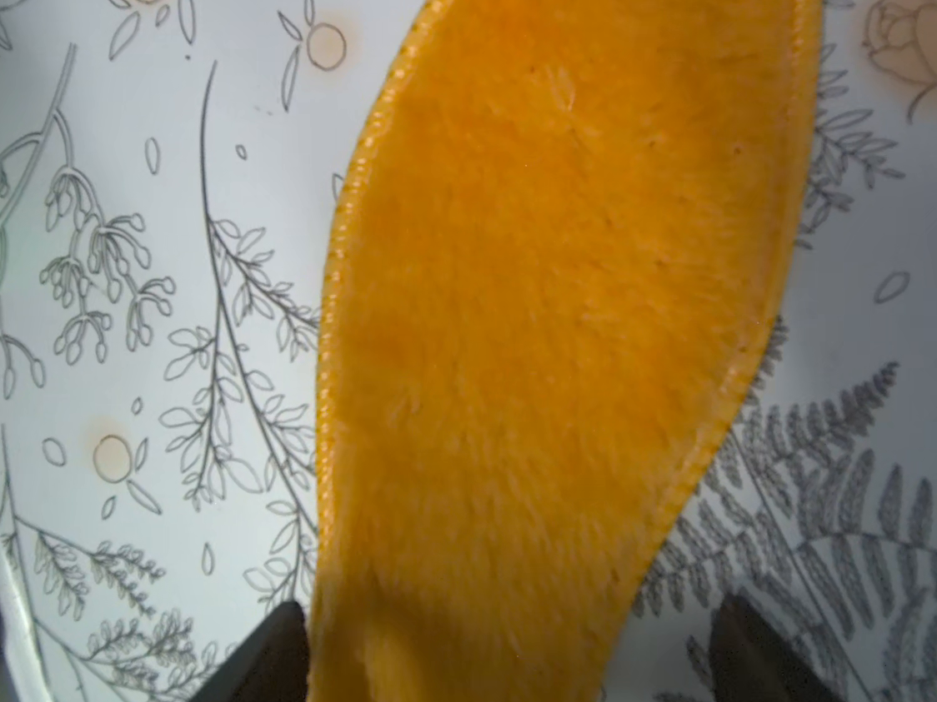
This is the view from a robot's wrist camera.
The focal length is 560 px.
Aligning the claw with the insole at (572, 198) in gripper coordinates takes 1.1 cm right and 6.1 cm up.
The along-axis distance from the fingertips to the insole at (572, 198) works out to 3.1 cm.
